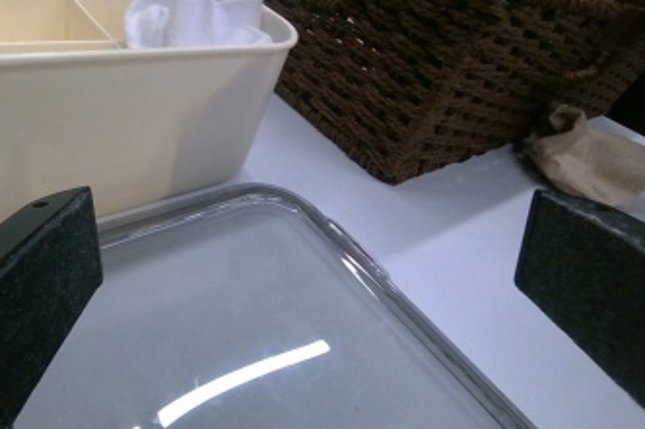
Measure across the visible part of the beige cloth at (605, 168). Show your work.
Physical span ≈ 7.5 cm
Opposite edges: (545, 136), (644, 189)
Span in the image = √((644 − 545)² + (189 − 136)²) = 112 px
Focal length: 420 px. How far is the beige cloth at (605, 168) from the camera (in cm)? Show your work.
Distance = focal length × physical span / span in the image = 420 × 7.5 / 112 = 28.1 cm
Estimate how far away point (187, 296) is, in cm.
16.0
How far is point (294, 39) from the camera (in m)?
0.176
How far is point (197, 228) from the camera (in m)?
0.187
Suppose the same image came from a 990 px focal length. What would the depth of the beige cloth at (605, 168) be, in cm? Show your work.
Distance = focal length × physical span / span in the image = 990 × 7.5 / 112 = 66.3 cm
